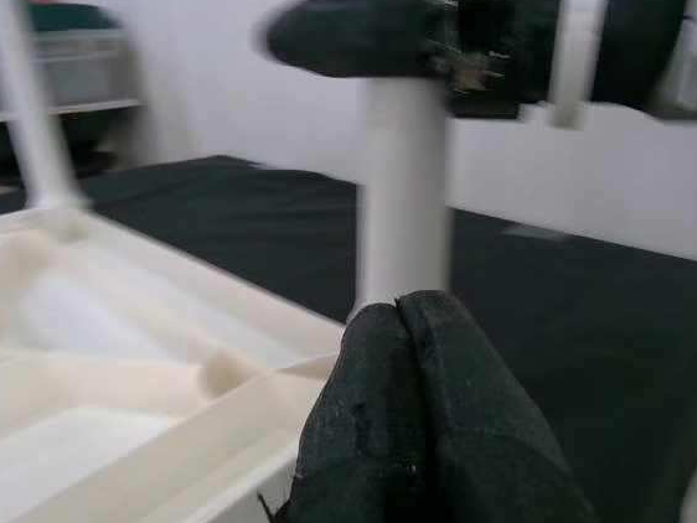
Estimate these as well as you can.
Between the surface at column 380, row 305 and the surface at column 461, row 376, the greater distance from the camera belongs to the surface at column 380, row 305.
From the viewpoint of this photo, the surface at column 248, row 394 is 200mm away.
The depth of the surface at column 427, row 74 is 163mm.
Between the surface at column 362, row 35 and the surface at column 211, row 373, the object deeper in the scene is the surface at column 211, row 373.
